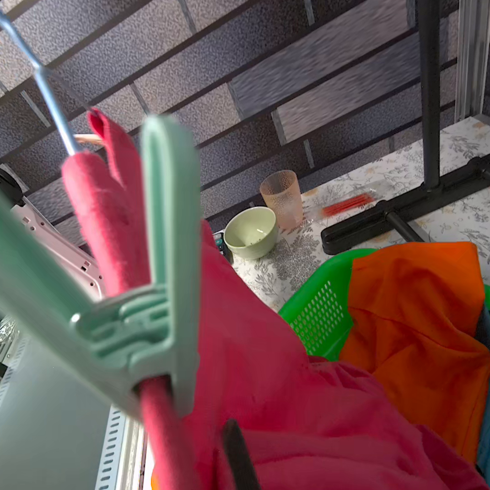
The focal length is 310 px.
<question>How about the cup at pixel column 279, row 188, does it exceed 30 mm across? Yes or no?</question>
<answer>Yes.</answer>
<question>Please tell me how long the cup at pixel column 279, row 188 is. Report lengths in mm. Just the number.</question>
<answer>115</answer>
